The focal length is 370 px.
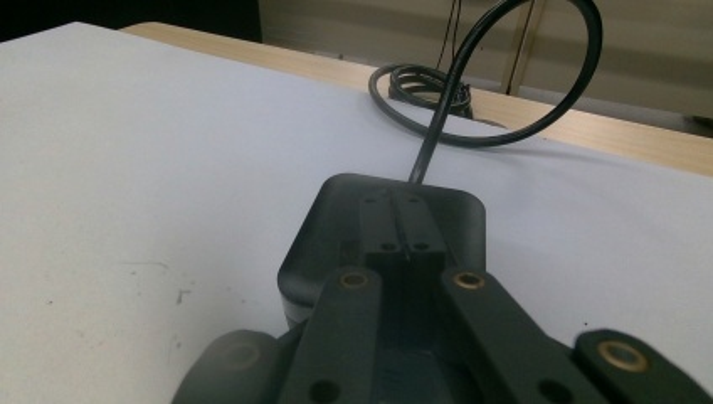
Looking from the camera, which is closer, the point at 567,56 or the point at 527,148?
the point at 527,148

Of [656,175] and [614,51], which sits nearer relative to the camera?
[656,175]

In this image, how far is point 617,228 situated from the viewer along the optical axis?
20.1 centimetres

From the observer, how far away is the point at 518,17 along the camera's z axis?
1.16m

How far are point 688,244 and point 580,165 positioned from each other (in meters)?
0.07

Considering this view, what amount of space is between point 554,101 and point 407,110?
45.54 inches

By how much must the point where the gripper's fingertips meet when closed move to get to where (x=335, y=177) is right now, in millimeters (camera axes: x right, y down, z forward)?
(-16, -15, 18)

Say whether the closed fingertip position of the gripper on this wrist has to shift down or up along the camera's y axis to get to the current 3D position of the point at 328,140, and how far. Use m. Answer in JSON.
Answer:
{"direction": "up", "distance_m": 0.051}

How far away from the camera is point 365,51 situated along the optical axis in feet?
4.77

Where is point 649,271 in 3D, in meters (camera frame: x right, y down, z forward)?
(0.145, 0.035, 0.178)

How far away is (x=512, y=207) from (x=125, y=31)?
0.58 meters

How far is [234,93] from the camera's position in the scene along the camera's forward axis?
326mm

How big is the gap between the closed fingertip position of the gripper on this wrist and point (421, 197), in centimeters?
1.4

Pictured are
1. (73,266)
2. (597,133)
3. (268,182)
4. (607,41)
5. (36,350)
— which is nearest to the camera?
(36,350)

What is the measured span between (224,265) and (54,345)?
0.07 m

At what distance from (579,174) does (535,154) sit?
0.03 metres

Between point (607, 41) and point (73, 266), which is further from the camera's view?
point (607, 41)

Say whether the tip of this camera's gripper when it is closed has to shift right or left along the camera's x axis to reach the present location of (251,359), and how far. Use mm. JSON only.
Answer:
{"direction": "left", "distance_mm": 24}

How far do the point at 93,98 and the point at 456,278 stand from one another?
37.3 centimetres

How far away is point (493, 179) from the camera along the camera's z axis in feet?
0.76

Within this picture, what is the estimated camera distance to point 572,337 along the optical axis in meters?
0.15

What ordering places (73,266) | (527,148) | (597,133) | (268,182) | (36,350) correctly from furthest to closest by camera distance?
(597,133) → (527,148) → (268,182) → (73,266) → (36,350)

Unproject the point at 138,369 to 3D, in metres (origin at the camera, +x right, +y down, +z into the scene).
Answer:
(-0.086, 0.066, 0.143)

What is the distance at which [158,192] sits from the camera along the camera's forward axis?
224 mm

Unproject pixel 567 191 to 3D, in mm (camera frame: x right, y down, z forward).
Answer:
(130, -6, 224)

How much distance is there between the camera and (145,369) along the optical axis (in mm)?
143

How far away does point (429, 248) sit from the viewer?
0.08 metres
